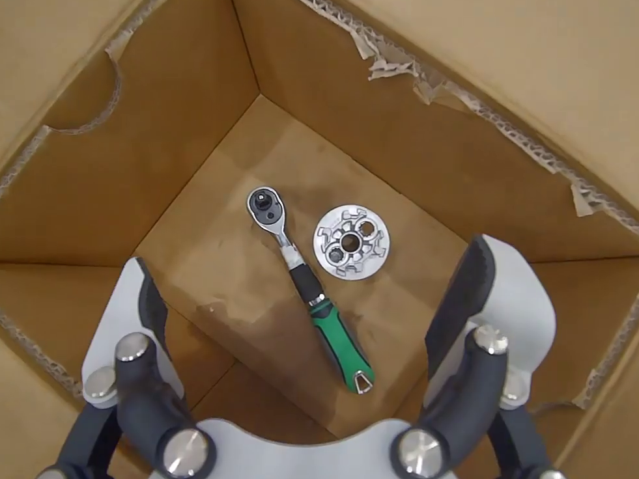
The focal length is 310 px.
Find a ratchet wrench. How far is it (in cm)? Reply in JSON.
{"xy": [265, 204], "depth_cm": 27.7}
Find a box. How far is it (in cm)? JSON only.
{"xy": [525, 68], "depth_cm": 14.0}
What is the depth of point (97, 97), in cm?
16.9
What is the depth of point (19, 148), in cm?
15.3
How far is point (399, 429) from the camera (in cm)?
6.2
